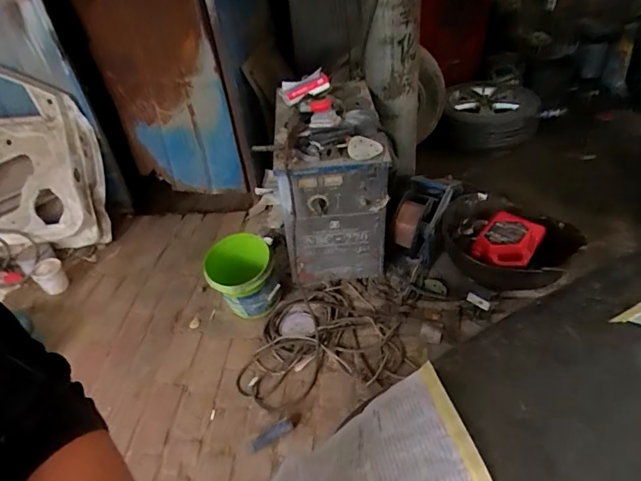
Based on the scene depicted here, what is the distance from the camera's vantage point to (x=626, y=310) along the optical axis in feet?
1.55

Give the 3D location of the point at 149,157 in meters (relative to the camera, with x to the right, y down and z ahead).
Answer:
(-0.911, -0.442, 2.373)

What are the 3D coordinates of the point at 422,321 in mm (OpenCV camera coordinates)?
(375, 297, 1629)

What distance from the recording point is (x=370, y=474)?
0.38 meters

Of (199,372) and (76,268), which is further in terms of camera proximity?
(76,268)

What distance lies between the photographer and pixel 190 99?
2.15 meters

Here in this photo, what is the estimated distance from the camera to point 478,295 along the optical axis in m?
1.63

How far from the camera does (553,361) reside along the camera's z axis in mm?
433

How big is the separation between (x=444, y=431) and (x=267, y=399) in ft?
3.90

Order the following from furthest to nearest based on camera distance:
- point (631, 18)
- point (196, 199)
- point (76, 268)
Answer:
point (196, 199) > point (76, 268) > point (631, 18)

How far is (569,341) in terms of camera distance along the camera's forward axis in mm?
450

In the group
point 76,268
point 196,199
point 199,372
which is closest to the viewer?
point 199,372

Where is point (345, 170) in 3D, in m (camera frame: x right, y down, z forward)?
(0.081, -0.222, 1.414)

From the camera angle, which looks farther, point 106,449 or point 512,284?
point 512,284

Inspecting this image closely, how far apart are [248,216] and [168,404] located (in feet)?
3.42

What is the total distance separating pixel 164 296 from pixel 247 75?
43.62 inches

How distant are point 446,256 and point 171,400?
3.713ft

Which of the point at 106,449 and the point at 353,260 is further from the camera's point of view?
the point at 353,260

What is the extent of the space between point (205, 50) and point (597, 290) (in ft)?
6.53

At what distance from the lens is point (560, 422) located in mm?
379

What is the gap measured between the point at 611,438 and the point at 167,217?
2197 millimetres

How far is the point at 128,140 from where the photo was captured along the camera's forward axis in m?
2.34

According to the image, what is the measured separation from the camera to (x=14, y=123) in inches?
80.08
